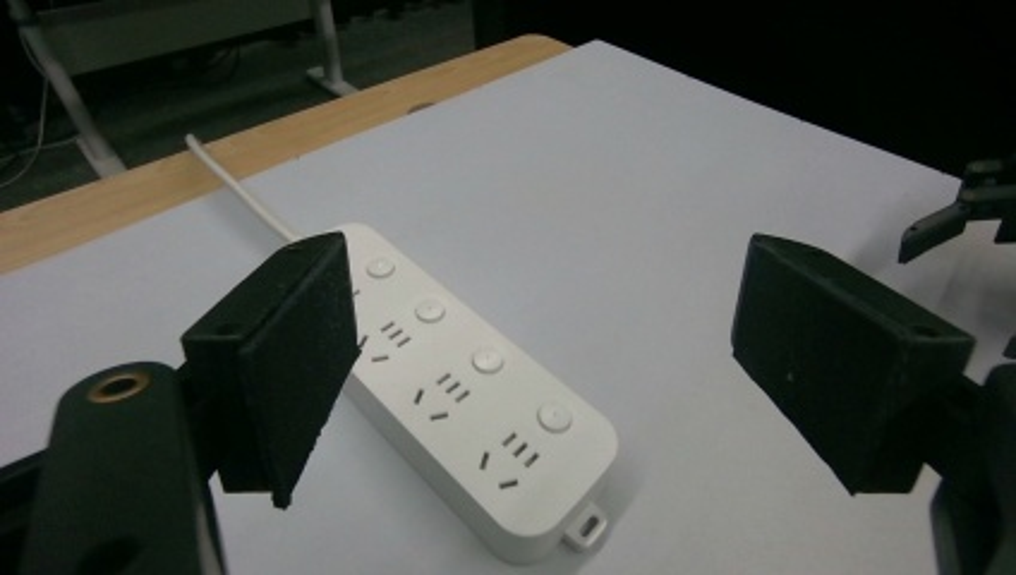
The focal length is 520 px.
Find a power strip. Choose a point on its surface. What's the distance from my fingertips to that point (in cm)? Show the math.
Where the fingertips would meet: at (531, 265), depth ~ 10.8 cm
Power strip: at (502, 437), depth ~ 22.2 cm
Ahead = object depth - fingertip depth = 22.2 - 10.8 = 11.4 cm
Right of the fingertips ~ -0.7 cm
Down from the fingertips ~ 6.8 cm
Straight-line distance = sqrt(ahead**2 + right**2 + down**2) = sqrt(11.4**2 + (-0.7)**2 + 6.8**2) = 13.3 cm
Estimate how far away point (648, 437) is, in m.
0.26
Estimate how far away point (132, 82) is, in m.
1.79
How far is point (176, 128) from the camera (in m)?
1.61
